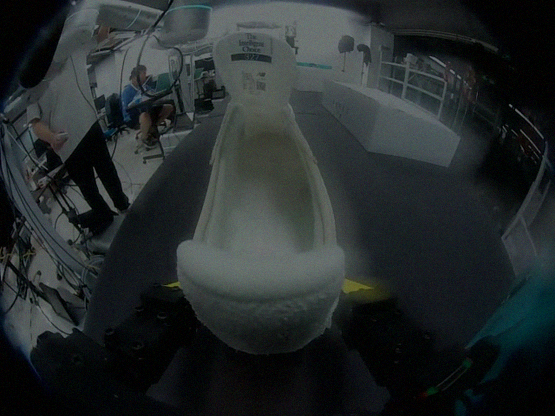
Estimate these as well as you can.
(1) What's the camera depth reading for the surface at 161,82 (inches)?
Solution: 55.8 inches.
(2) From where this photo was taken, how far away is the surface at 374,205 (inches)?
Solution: 8.1 inches.
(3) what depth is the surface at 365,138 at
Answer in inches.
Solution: 12.2 inches.
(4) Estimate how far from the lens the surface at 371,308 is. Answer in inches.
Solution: 2.4 inches.
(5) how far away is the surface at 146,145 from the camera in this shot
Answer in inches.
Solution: 82.1 inches.
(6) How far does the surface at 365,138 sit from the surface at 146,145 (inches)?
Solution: 109.5 inches.
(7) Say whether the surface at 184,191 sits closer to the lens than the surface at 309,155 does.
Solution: No.
